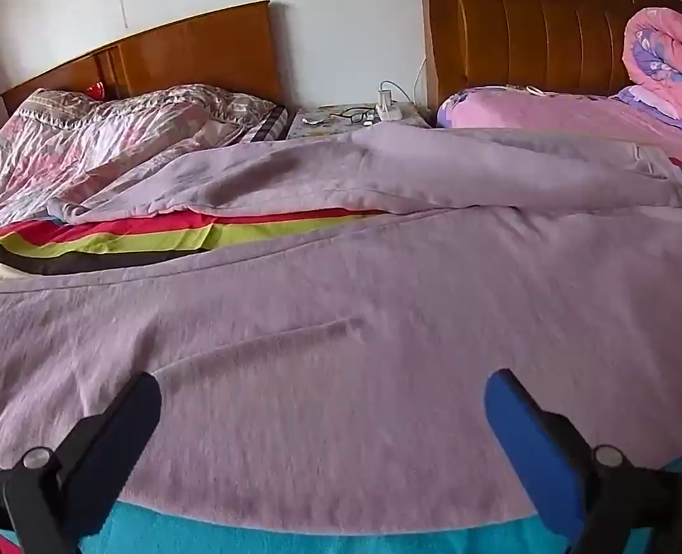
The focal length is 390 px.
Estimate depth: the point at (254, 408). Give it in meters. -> The point at (254, 408) sits about 0.200 m away.
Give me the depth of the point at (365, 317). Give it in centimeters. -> Depth: 24.7 cm.
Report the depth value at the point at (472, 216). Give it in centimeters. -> Looks like 32.4 cm.
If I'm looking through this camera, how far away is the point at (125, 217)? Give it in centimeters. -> I'd say 40.7 cm.
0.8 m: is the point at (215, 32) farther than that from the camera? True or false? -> true
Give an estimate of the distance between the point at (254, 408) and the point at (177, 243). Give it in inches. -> I get 8.6 in.
